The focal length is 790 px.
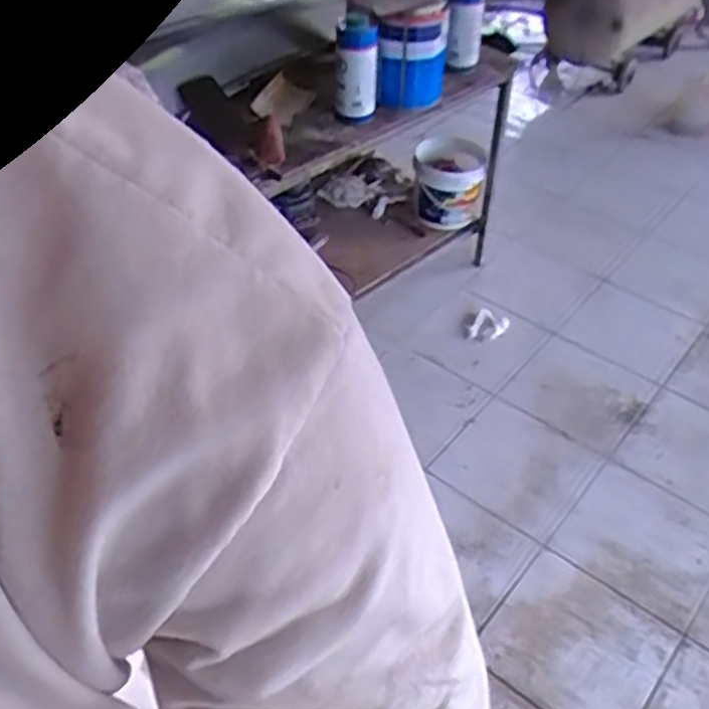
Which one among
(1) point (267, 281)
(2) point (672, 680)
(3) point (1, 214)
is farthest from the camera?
(2) point (672, 680)

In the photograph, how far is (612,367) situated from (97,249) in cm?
199.5

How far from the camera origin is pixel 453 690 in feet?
0.805

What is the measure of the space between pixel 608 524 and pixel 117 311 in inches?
64.78

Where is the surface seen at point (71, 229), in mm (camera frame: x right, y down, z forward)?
(-62, -27, 171)

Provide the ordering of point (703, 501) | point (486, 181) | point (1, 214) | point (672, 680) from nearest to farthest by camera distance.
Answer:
point (1, 214) → point (672, 680) → point (703, 501) → point (486, 181)

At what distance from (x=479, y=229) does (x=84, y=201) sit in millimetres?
2092

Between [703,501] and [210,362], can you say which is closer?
[210,362]

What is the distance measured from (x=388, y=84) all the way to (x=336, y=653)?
1.575 meters

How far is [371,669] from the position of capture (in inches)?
8.99

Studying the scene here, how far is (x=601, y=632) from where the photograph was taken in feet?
4.886

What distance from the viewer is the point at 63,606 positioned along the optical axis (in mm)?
187

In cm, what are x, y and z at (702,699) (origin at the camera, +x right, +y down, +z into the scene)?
(61.2, 60.7, 141.4)

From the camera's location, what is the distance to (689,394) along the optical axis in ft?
6.486

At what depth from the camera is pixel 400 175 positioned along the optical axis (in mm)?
2317

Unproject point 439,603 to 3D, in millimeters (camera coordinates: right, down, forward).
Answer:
(26, 77, 245)

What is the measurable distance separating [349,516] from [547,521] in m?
1.531

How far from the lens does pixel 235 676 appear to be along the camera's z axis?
0.688 feet

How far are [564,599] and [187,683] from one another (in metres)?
1.443

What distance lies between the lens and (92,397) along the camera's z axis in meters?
0.171

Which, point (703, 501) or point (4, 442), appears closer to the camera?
point (4, 442)

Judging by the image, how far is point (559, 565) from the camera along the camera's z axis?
1590 millimetres

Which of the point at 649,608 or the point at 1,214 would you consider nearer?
the point at 1,214
